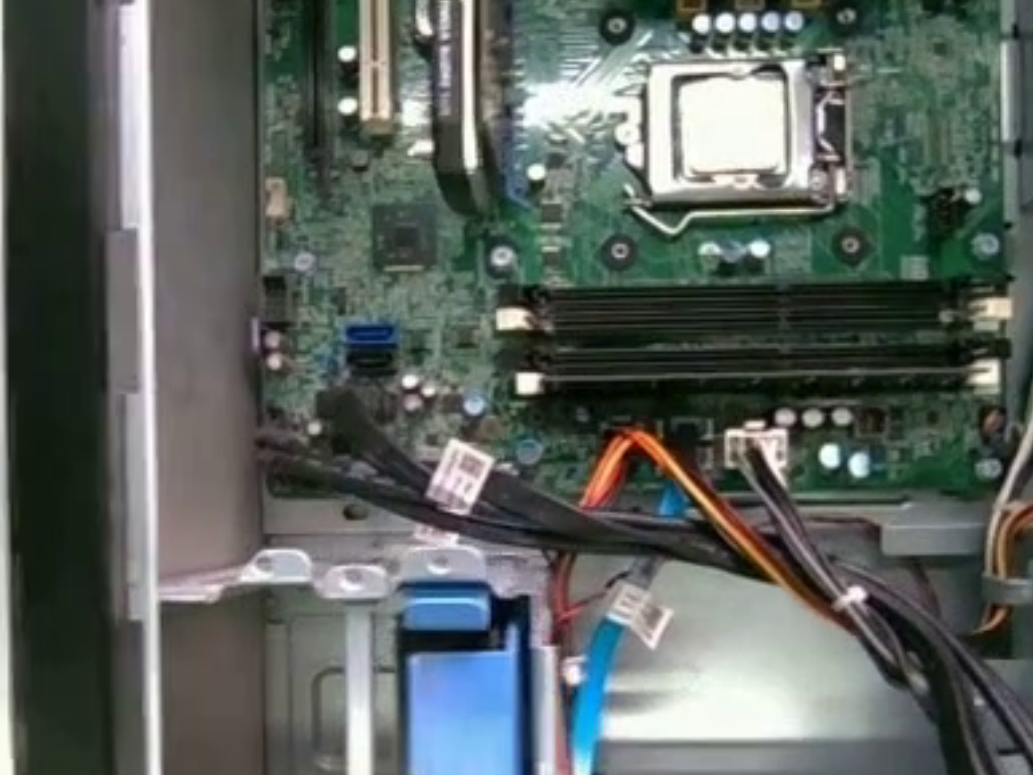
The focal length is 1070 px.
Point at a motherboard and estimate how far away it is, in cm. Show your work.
Location: (637, 146)
Edge pixels: (264, 176), (1002, 176)
Span in pixels = 1002 - 264 = 738 px
Real span ~ 24.2 cm
Depth = focal length * real span / span in pixels = 1070 * 24.2 / 738 = 35.1 cm
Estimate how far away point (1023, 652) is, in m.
0.32
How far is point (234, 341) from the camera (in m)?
0.33
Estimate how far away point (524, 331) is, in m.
0.34
